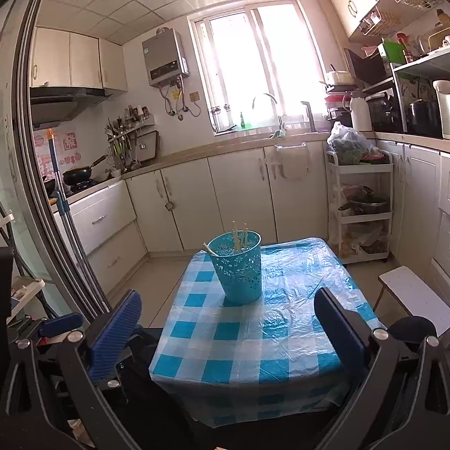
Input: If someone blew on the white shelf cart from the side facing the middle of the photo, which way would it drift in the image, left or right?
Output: right
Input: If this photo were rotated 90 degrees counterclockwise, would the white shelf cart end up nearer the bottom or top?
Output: top
